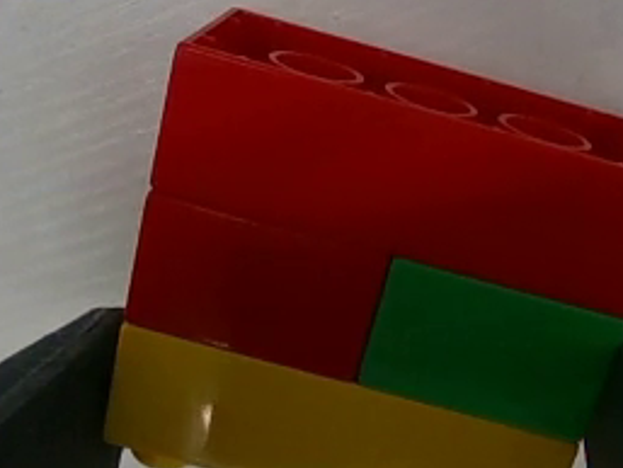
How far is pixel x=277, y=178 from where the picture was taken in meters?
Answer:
0.115 metres or so.
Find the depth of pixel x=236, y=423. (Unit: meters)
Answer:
0.126 metres.
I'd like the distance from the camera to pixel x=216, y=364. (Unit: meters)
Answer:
I'd estimate 0.123 metres.
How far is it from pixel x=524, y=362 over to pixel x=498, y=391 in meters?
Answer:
Roughly 0.005 metres.
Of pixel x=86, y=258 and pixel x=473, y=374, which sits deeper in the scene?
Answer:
Pixel x=86, y=258.
